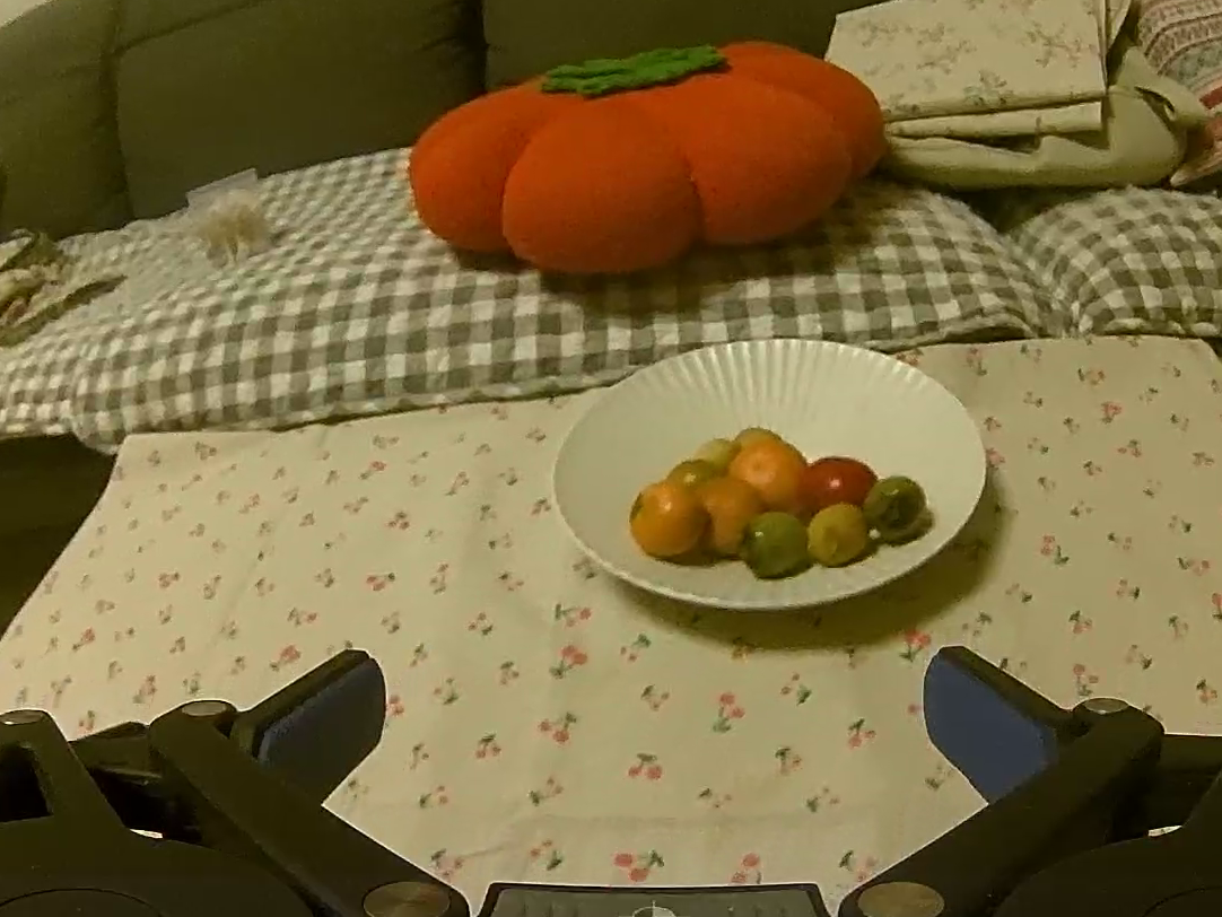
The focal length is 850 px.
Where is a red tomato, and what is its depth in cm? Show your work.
Position in the image: (834, 481)
Opposite edges: (801, 490), (874, 475)
Apparent size = √((874 - 801)² + (490 - 475)²) = 75 px
Physical size ≈ 3.4 cm
Distance = focal length · physical size / apparent size = 850 · 3.4 / 75 = 38.5 cm
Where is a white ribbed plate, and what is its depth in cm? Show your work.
Position in the image: (878, 410)
Opposite edges: (555, 474), (985, 474)
Apparent size = 985 - 555 = 430 px
Physical size ≈ 20.8 cm
Distance = focal length · physical size / apparent size = 850 · 20.8 / 430 = 41.1 cm
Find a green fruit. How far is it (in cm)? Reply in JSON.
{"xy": [777, 538], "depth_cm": 35.4}
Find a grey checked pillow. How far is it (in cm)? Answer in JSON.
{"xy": [1166, 262], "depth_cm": 51.0}
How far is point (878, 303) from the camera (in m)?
0.53
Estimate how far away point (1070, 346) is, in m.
0.48
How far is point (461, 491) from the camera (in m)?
0.47
